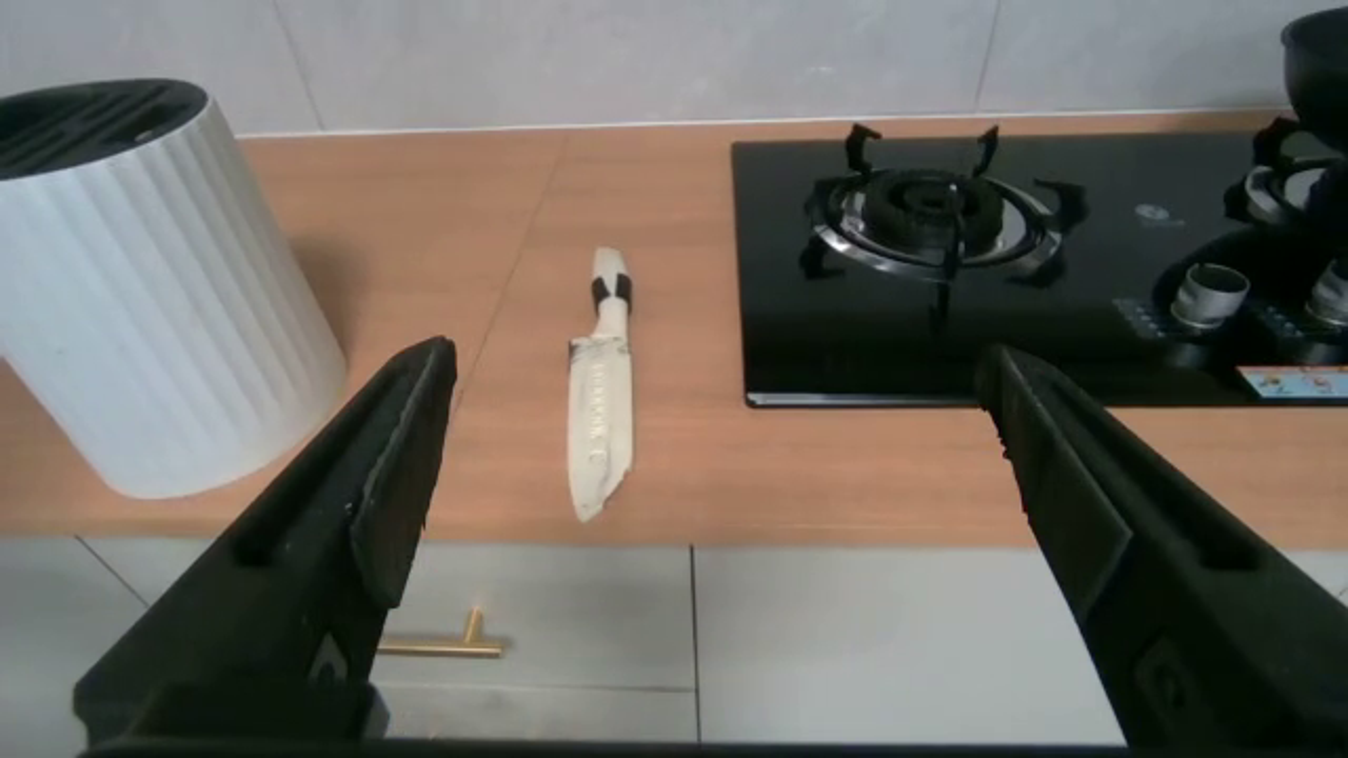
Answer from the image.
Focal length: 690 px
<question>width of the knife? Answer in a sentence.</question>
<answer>From the image, the width of the knife is estimated at 39 mm.</answer>
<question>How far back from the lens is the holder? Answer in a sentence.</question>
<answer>Measured from the camera, the holder is 341 mm away.</answer>
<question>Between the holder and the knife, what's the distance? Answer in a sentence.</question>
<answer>Measured in 3D, the distance from the holder to the knife is 240 mm.</answer>
